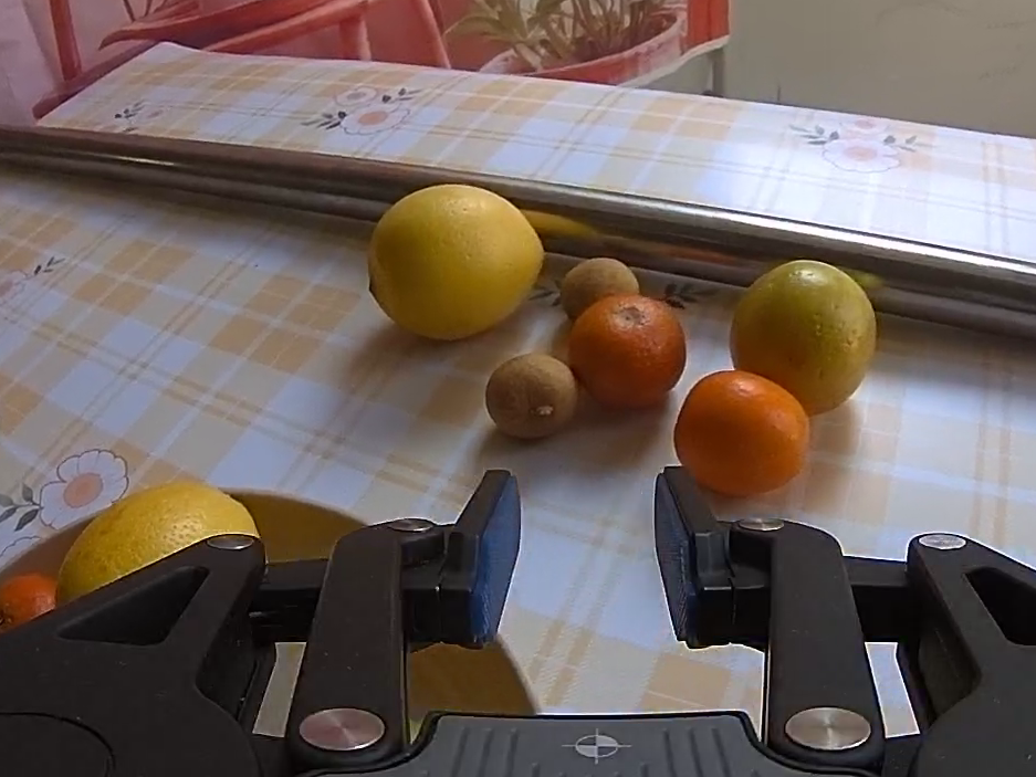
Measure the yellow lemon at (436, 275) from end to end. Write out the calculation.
Actual span ≈ 5.6 cm
Edge pixels: (397, 322), (503, 199)
Span in the image = √((503 - 397)² + (322 - 199)²) = 162 px
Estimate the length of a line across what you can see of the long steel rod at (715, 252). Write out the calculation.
Actual span ≈ 2.6 cm
Edge pixels: (710, 280), (723, 210)
Span in the image = √((723 - 710)² + (280 - 210)²) = 71 px
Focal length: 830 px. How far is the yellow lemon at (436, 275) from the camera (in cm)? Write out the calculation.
Depth = focal length · actual span / span in the image = 830 · 5.6 / 162 = 28.7 cm
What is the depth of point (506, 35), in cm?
98.0
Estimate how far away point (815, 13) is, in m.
1.27
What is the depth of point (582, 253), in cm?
31.5
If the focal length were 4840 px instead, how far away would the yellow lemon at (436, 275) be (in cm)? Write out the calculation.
Depth = focal length · actual span / span in the image = 4840 · 5.6 / 162 = 167.3 cm
